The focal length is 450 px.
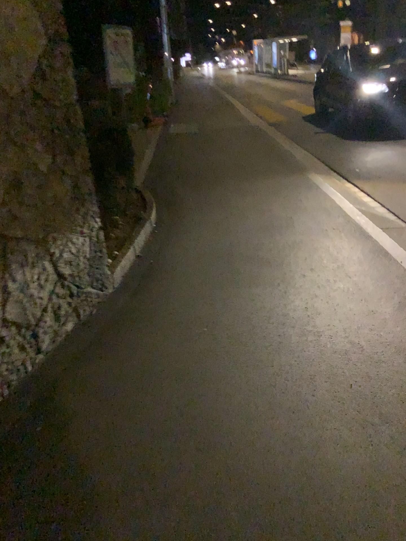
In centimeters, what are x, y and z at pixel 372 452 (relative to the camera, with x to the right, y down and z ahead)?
(66, 73, 175)

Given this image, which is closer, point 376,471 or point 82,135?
point 376,471

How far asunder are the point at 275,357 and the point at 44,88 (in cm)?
183

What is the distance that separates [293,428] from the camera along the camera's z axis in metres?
1.88

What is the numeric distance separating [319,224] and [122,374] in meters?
2.71

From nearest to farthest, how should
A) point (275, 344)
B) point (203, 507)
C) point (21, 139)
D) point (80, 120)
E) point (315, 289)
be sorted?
point (203, 507) < point (21, 139) < point (275, 344) < point (80, 120) < point (315, 289)

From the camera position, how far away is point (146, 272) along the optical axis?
3.39 m

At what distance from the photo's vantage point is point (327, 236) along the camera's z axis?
3977 mm

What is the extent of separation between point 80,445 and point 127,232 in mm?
2423

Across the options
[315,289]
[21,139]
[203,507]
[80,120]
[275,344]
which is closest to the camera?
[203,507]

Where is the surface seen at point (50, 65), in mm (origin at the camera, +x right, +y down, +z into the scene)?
(-788, -1037, 2346)

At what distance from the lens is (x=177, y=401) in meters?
2.06

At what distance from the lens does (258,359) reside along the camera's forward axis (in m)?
2.34

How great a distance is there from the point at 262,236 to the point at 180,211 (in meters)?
1.13

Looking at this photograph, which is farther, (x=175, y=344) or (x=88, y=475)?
(x=175, y=344)

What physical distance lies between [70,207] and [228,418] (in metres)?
1.48

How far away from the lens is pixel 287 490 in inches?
63.1

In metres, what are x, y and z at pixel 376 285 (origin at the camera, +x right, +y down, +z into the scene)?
(1.19, 0.14, 3.07)

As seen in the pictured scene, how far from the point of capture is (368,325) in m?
2.60

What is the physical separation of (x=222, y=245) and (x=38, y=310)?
187cm

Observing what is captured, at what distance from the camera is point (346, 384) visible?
2.12 meters

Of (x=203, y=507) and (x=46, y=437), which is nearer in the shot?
(x=203, y=507)

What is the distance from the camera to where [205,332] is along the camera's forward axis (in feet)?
8.54
